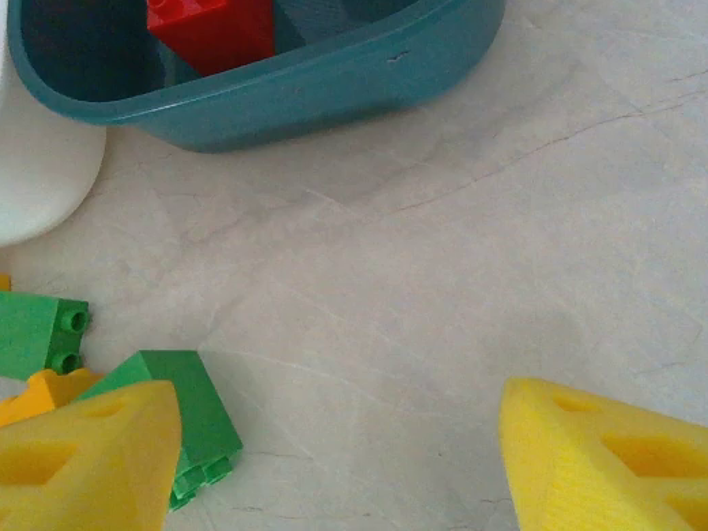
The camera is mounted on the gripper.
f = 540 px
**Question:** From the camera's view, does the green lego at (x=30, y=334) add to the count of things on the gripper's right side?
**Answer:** no

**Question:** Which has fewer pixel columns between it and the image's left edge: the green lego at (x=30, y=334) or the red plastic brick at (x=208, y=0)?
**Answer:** the green lego

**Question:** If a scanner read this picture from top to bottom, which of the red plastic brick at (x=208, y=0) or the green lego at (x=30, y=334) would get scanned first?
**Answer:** the red plastic brick

